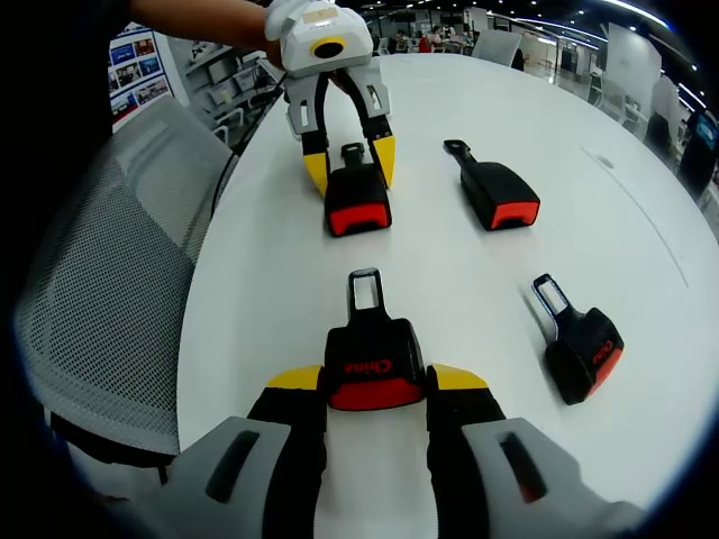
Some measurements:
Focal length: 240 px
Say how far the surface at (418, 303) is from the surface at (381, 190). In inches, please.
3.7 inches
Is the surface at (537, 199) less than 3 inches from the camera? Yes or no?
no
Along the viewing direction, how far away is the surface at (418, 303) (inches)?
5.8 inches
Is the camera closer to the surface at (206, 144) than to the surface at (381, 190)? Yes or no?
no
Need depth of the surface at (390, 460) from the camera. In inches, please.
3.7 inches
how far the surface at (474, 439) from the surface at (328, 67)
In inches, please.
10.1 inches
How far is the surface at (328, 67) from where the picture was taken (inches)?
6.1 inches
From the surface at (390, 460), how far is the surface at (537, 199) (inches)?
8.2 inches
